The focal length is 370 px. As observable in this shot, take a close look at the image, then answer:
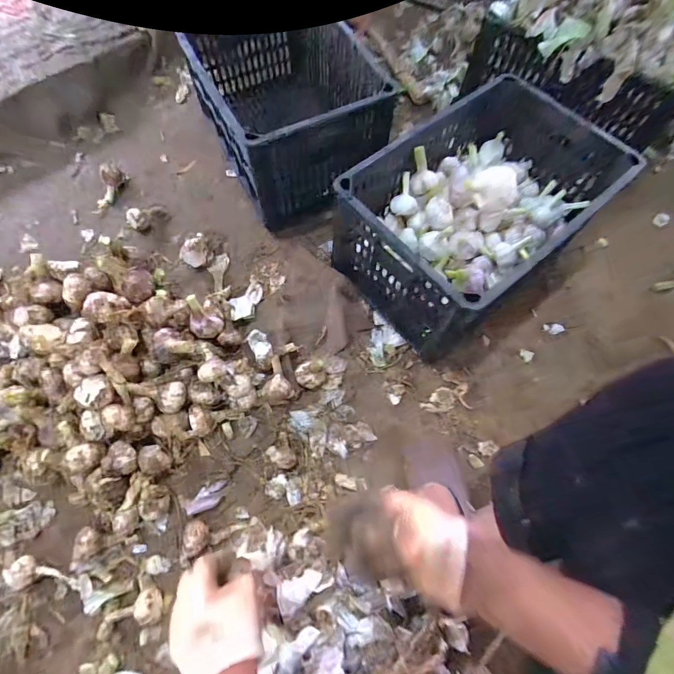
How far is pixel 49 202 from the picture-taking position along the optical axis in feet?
2.813

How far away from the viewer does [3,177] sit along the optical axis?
2.885ft

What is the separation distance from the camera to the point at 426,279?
1.795 feet

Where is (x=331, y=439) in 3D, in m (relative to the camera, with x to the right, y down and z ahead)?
(-0.010, 0.179, 0.641)

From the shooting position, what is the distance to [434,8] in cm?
109.0

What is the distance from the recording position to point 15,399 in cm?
56.5

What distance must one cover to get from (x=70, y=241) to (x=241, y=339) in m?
0.504

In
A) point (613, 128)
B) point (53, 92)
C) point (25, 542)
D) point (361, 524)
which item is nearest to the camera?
point (361, 524)

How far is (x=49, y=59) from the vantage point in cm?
91.0

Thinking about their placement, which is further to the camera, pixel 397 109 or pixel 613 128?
pixel 397 109

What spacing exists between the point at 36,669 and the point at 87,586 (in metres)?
0.128

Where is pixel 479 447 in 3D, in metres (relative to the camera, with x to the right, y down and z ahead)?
(0.249, 0.193, 0.638)

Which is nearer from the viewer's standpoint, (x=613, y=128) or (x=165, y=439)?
(x=165, y=439)

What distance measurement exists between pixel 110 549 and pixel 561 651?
0.626m

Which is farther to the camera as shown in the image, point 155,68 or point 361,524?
point 155,68

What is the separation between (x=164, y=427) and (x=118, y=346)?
15.0cm

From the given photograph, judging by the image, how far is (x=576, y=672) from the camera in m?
0.259

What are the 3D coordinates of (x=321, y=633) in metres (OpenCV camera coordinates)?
(-0.021, 0.399, 0.493)

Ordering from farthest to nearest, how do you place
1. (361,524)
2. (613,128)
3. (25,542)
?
(613,128) → (25,542) → (361,524)

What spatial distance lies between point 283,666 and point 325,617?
3.08 inches

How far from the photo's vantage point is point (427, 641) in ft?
1.644

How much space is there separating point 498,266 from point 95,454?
73.4 centimetres

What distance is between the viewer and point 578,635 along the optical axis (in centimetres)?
26.4
